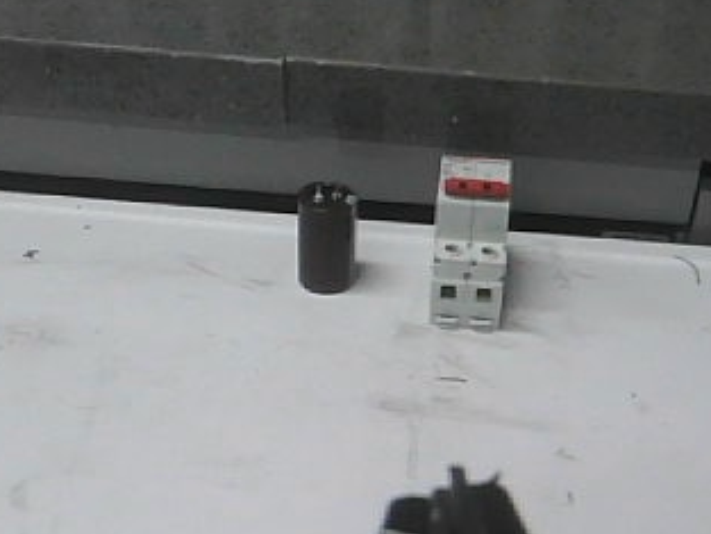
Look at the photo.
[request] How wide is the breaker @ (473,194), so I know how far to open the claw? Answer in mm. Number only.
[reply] 34
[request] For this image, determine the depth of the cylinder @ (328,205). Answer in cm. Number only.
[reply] 54.9
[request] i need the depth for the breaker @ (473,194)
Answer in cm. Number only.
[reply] 52.8
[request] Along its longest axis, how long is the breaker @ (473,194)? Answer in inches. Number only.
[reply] 3.3
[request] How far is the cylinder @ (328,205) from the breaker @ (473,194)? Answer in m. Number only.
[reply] 0.074
